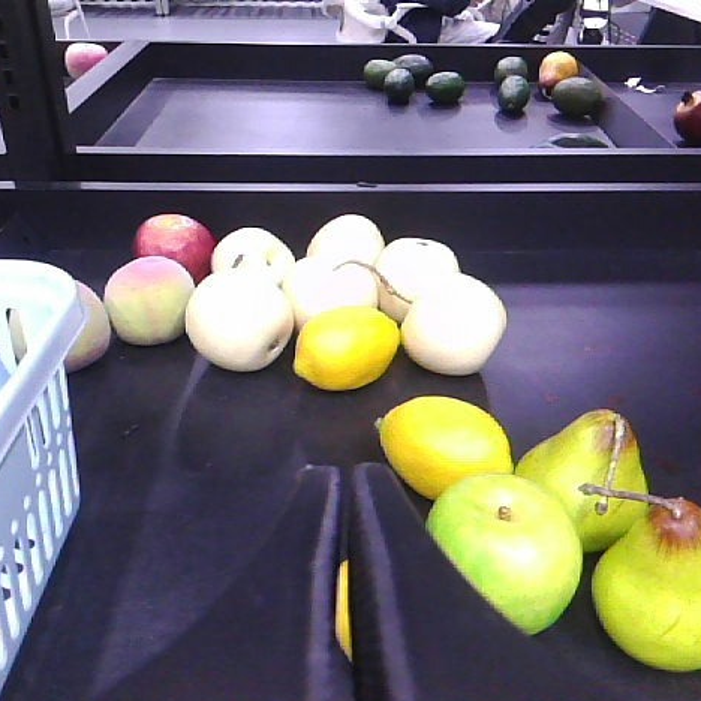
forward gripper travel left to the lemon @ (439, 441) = 0.297 meters
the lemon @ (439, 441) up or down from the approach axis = down
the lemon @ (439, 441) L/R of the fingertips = right
